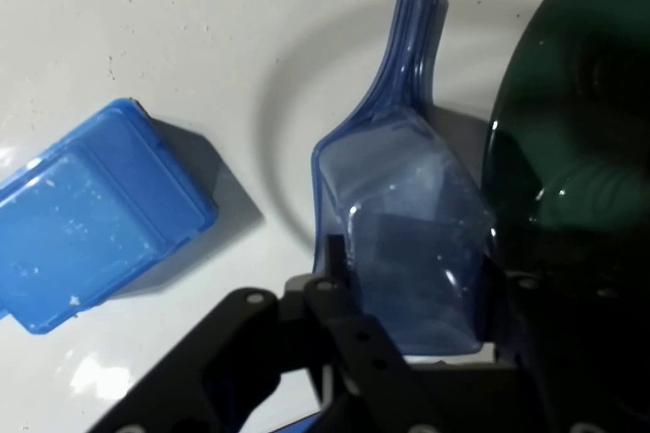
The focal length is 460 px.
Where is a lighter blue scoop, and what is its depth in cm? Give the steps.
Location: (78, 224)
Endpoints: (9, 178), (101, 303)
Span in the image = sqrt((101 - 9)^2 + (303 - 178)^2) = 155 px
Physical span: about 4.9 cm
Depth = focal length * physical span / span in the image = 460 * 4.9 / 155 = 14.5 cm
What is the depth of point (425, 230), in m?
0.14
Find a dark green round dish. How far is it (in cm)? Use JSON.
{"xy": [583, 60], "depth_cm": 18.6}
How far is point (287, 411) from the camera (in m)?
0.22
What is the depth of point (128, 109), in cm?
17.9
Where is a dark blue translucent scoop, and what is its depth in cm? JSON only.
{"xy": [400, 187], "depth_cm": 14.9}
